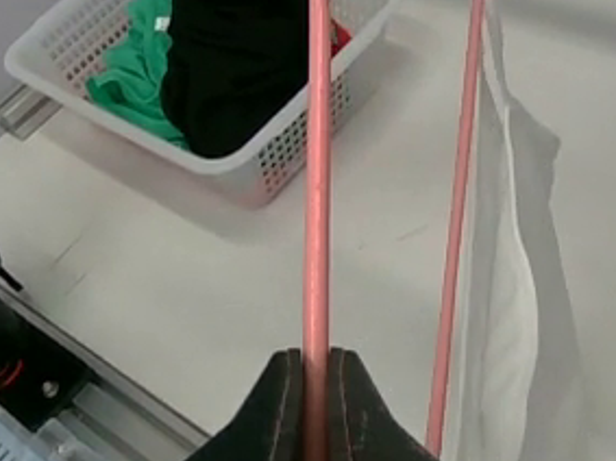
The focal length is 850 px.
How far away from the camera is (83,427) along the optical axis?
682mm

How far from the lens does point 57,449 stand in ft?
2.208

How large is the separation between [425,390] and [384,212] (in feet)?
0.595

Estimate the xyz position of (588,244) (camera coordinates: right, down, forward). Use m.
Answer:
(0.223, 0.012, 0.669)

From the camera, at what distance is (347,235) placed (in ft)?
2.424

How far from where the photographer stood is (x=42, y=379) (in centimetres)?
70.7

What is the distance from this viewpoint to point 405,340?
0.657 metres

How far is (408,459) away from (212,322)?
0.635 m

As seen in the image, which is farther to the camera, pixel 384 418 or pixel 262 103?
pixel 262 103

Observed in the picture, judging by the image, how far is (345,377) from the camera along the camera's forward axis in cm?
12.3

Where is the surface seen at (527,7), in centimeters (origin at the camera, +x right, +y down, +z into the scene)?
(22.3, -22.5, 86.6)

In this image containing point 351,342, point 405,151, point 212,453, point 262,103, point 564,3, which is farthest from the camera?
point 564,3

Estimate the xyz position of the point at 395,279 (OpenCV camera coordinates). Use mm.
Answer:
(72, 41, 697)

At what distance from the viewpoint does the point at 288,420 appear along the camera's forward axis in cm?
10.6

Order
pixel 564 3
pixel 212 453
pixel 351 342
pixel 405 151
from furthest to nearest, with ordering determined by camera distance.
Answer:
pixel 564 3
pixel 405 151
pixel 351 342
pixel 212 453

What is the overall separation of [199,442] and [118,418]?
0.254ft

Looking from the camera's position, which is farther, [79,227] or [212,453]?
[79,227]

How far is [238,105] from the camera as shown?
72.2cm

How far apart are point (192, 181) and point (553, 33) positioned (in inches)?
15.00

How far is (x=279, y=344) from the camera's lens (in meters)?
0.685

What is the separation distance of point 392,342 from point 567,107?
280 mm

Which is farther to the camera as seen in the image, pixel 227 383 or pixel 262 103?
pixel 262 103

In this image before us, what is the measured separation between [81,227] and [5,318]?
0.151m
